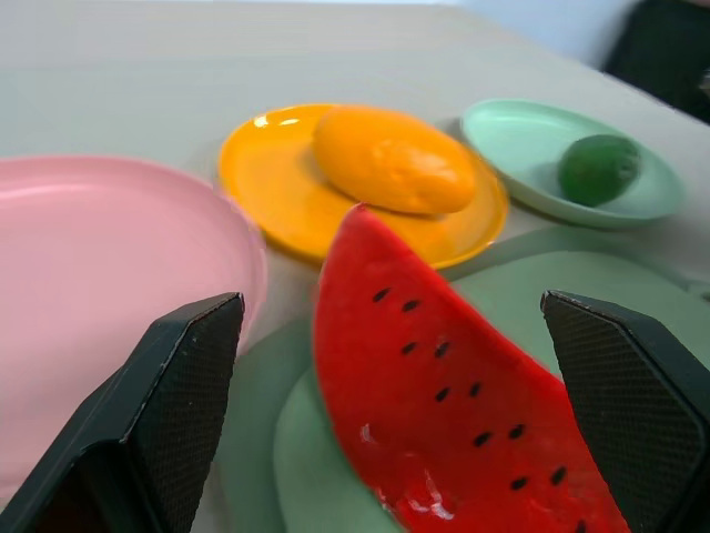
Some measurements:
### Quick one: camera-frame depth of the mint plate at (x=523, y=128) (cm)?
About 44 cm.

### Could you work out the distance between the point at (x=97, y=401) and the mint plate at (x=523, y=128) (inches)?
About 18 in.

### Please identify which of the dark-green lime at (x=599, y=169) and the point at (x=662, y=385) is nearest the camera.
The point at (x=662, y=385).

